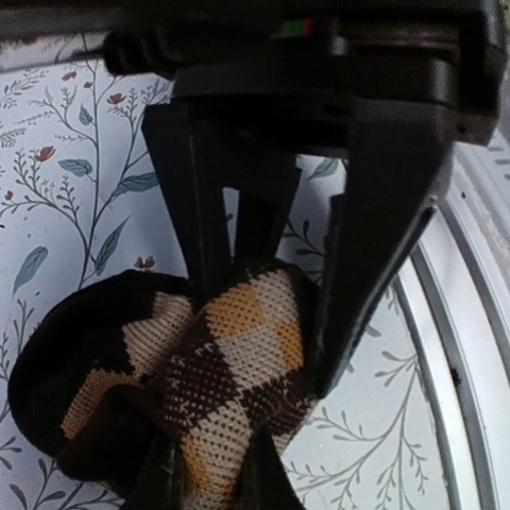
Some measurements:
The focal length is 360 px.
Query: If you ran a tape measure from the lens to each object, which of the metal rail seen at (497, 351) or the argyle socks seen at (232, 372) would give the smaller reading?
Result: the argyle socks
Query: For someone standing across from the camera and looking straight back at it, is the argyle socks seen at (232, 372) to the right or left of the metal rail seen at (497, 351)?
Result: right
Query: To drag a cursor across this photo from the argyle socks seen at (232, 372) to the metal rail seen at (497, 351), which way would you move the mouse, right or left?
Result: right
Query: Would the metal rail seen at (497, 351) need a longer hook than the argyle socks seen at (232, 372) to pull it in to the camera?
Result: yes
